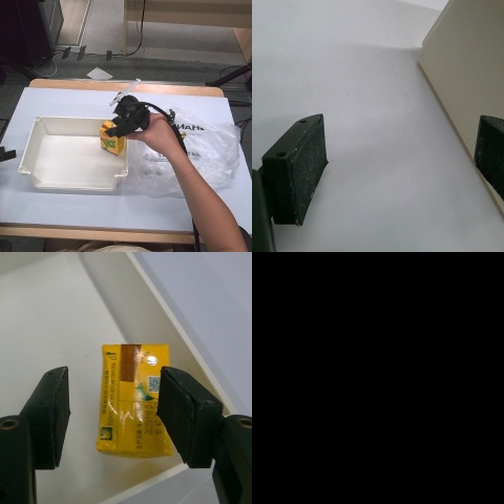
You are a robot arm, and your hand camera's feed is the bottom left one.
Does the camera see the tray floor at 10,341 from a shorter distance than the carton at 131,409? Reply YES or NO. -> NO
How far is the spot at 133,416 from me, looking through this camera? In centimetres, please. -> 12.7 cm
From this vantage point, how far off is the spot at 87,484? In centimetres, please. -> 20.6 cm
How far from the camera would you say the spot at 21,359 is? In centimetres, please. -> 24.3 cm
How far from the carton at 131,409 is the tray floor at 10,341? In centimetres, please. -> 19.2 cm
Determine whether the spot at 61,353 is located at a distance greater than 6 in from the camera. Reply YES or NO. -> YES
